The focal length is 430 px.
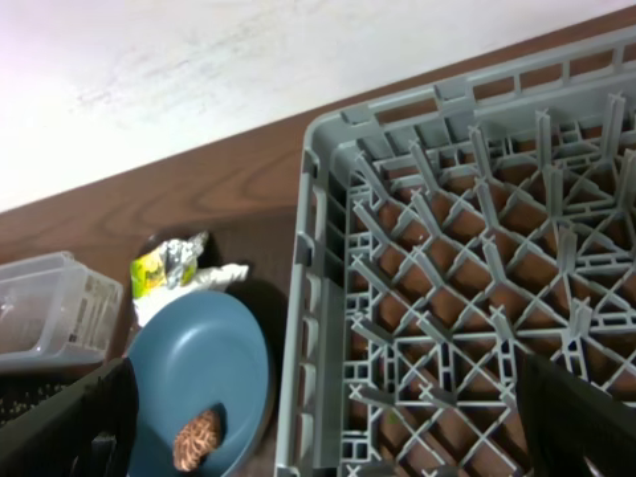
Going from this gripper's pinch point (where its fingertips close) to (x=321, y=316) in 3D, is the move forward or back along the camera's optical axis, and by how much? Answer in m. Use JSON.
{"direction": "forward", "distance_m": 0.299}

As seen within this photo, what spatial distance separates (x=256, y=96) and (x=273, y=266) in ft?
0.78

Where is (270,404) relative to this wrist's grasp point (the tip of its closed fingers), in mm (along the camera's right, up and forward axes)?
(-47, -123, 313)

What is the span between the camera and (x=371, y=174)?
16.99 inches

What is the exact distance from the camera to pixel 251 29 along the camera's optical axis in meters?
0.49

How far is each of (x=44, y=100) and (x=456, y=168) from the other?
56.7cm

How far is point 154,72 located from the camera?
55.5 centimetres

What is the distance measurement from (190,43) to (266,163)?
17.5cm

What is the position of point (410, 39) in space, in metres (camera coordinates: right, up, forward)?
(0.107, 0.231, 0.491)

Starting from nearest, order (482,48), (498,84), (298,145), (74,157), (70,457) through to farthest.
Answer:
1. (70,457)
2. (498,84)
3. (482,48)
4. (298,145)
5. (74,157)

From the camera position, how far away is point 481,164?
402 millimetres

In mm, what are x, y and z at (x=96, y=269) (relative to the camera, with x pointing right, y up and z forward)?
(-343, -48, 676)

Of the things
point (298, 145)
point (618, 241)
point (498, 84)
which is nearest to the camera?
point (618, 241)

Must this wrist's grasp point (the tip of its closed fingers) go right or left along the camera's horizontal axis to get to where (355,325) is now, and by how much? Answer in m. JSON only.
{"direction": "right", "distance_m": 0.027}

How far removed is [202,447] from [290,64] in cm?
44.5

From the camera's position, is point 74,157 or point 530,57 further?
point 74,157

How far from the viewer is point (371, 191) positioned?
0.47m

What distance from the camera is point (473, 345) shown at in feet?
1.20

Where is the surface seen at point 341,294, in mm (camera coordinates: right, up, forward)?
(24, -56, 431)

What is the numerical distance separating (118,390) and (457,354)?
0.33 metres

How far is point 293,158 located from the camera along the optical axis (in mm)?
578

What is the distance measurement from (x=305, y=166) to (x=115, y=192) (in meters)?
0.46

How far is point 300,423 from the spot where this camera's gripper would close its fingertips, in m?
0.28

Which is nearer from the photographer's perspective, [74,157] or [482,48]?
[482,48]

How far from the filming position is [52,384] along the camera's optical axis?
0.60 metres

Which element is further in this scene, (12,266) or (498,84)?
(12,266)

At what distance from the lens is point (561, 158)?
1.282ft
